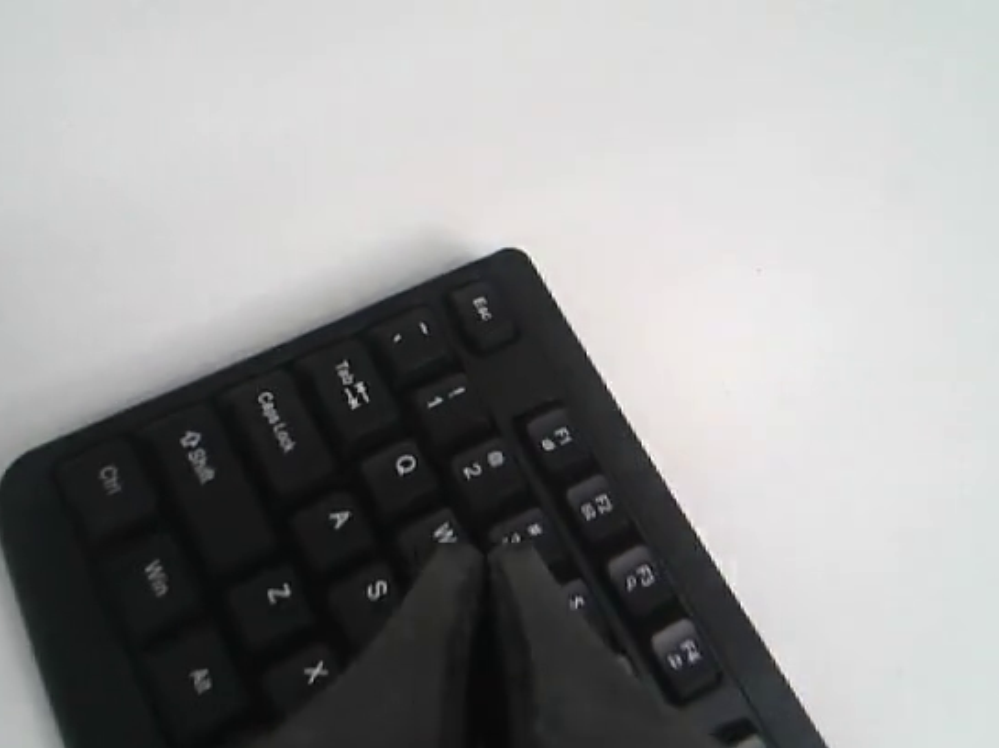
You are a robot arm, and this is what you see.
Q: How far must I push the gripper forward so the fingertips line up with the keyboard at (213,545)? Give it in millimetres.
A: 74 millimetres
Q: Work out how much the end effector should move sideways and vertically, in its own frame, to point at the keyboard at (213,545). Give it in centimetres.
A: 5.7 centimetres left, 2.4 centimetres down
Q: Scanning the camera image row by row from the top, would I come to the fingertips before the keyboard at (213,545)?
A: no
